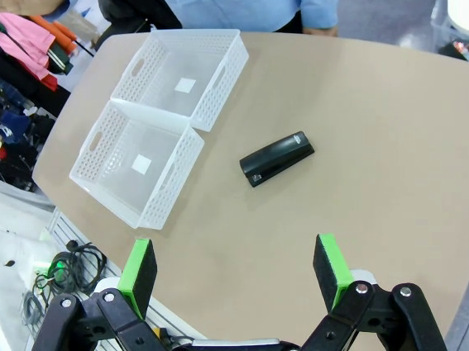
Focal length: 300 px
With the small black stapler as the reference, is the small white sticker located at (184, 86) to its left or right in the image?
A) left
B) right
A)
To reach the small black stapler, which vertical direction in the picture must the small white sticker travel?
A) down
B) up
A)
If the robot picked up the small white sticker and carried it to the small black stapler, would that object end up farther from the camera or closer to it than where it started?
A) closer
B) farther
A)
